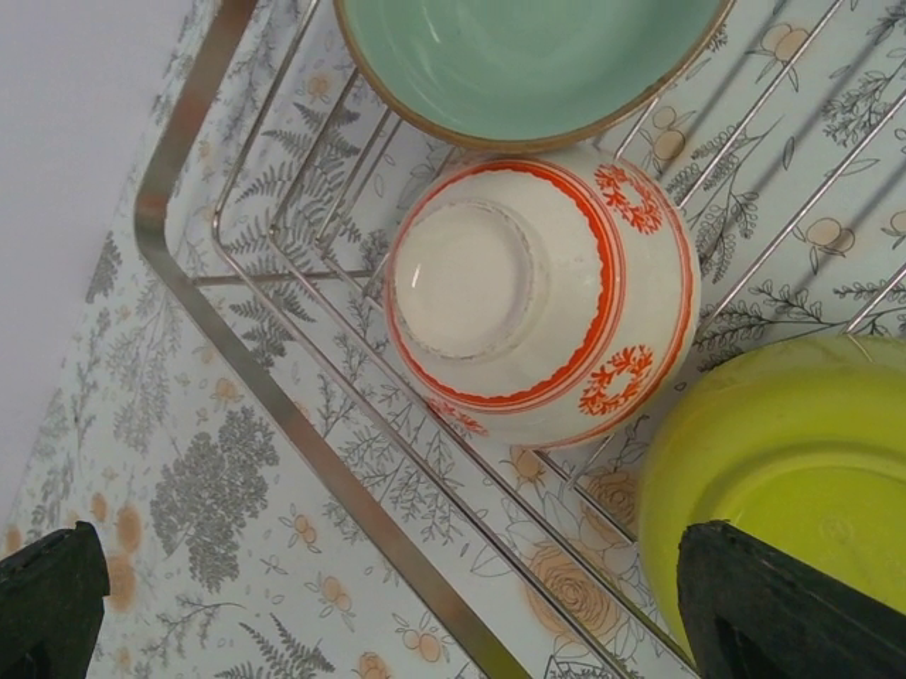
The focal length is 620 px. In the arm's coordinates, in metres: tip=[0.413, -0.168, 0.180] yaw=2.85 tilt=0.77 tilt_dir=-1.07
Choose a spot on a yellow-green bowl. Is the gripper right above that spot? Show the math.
Yellow-green bowl: pixel (813, 446)
Spot straight below the gripper: (645, 452)
Offset right in the picture ≈ 0.054 m
Offset up in the picture ≈ 0.011 m
Picture right, in the arm's axes = (cos(yaw), sin(yaw)) = (cos(2.85), sin(2.85)) = (-0.958, 0.287)
Picture up, in the arm's axes = (-sin(yaw), cos(yaw)) = (-0.287, -0.958)
Move = offset right * picture right + offset up * picture up = 0.054 * (-0.958, 0.287) + 0.011 * (-0.287, -0.958) = (-0.055, 0.005) m
New position = tip + move = (0.413, -0.168) + (-0.055, 0.005) = (0.358, -0.163) m
Distance to move = sqrt((-0.055)^2 + 0.005^2) = 0.055 m
Lined up (within 0.02 m)? 0.055 >= 0.02, so no
